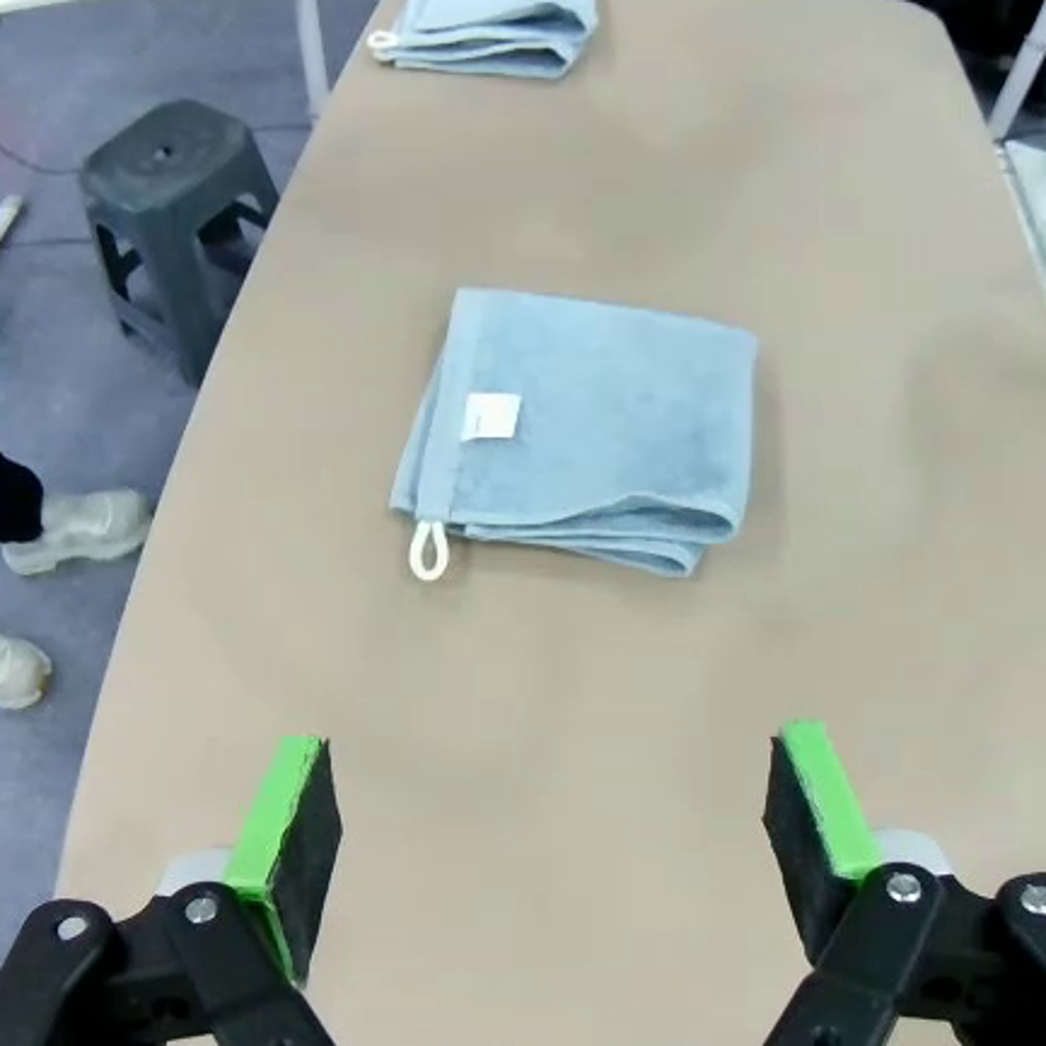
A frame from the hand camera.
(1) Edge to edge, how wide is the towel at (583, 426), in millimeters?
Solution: 196 millimeters.
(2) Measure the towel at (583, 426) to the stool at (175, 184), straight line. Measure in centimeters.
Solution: 107.4 centimeters.
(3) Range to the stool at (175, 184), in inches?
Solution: 48.9 inches.
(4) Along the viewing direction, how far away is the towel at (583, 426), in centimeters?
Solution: 51.2 centimeters.
